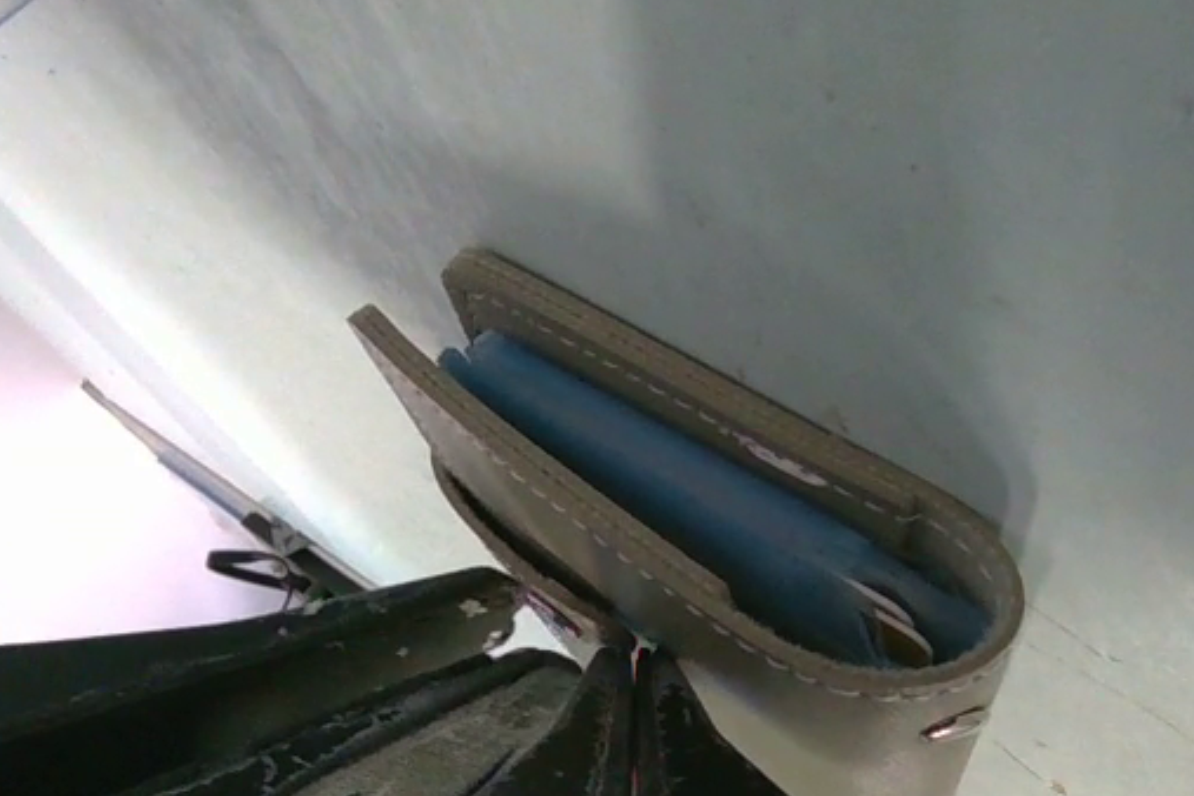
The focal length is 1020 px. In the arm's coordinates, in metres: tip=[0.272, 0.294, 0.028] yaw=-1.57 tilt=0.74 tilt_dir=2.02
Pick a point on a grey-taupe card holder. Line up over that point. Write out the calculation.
Grey-taupe card holder: pixel (858, 731)
Going straight down, the gripper lands at: (702, 587)
Error right in the picture ≈ 0.030 m
Error up in the picture ≈ 0.051 m (measured in the arm's xy plane; from this camera angle, the point appears below the landing spot)
Picture right, in the arm's axes = (cos(yaw), sin(yaw)) = (cos(-1.57), sin(-1.57)) = (0.001, -1.000)
Picture up, in the arm's axes = (-sin(yaw), cos(yaw)) = (1.000, 0.001)
Move = error right * picture right + error up * picture up = 0.030 * (0.001, -1.000) + 0.051 * (1.000, 0.001) = (0.051, -0.030) m
New position = tip + move = (0.272, 0.294) + (0.051, -0.030) = (0.323, 0.264) m
Length of the move = sqrt(0.051^2 + (-0.030)^2) = 0.059 m
Lined up before moving (within 0.02 m)? 0.059 >= 0.02, so no
